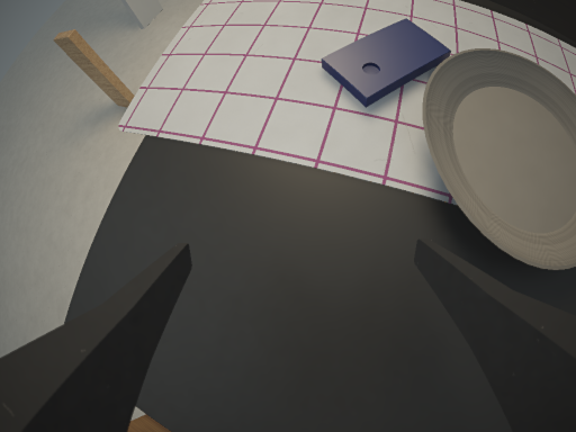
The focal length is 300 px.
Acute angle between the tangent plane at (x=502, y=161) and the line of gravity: 90 deg
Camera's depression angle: 70 deg
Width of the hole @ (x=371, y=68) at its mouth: 0.014m
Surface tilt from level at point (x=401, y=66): 0 deg
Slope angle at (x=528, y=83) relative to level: 35 deg
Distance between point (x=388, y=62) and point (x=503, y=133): 0.104m
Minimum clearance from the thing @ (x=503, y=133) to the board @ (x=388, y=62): 0.016m
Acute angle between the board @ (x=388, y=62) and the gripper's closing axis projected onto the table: 32 deg
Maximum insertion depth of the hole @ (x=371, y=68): 0.004m
